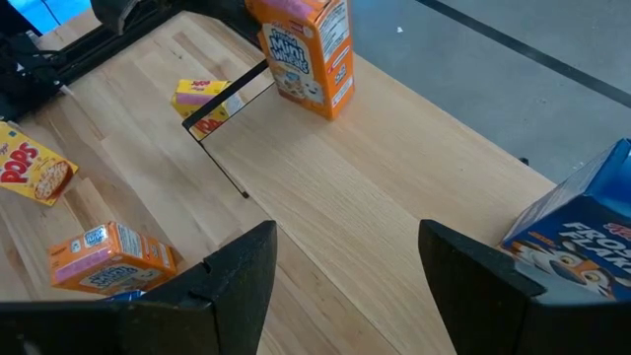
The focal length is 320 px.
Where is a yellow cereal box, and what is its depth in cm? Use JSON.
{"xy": [35, 172], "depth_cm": 46.3}
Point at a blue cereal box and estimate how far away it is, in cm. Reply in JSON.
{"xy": [568, 236], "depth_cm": 17.9}
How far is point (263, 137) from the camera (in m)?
0.332
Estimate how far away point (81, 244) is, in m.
0.326
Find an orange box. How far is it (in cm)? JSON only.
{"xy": [306, 33], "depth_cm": 22.8}
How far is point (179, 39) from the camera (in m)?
0.637
